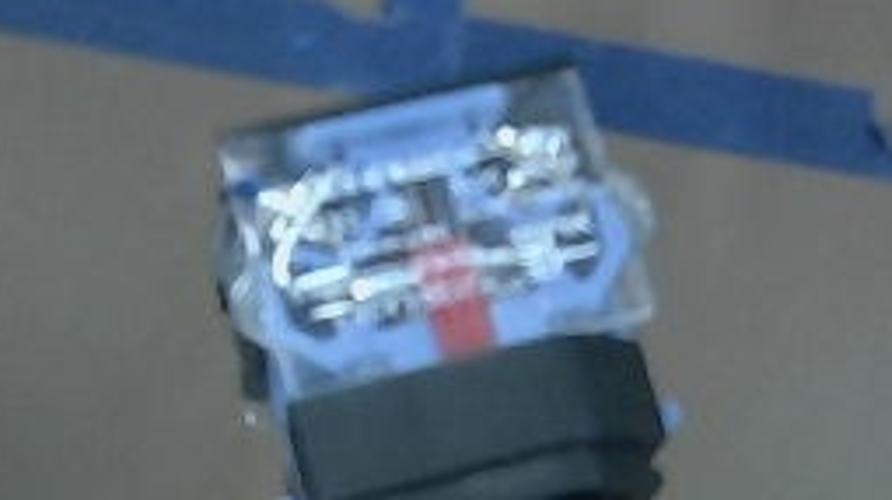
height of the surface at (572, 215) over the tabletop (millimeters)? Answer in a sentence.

Its height is 47mm.

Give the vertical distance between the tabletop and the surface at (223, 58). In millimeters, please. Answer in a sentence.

It's 0mm up.

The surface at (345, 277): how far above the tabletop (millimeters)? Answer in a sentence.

Its height is 48mm.

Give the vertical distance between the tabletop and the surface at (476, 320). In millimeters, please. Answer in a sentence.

Its height is 50mm.

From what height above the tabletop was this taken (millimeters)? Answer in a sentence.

The camera is at 185mm.

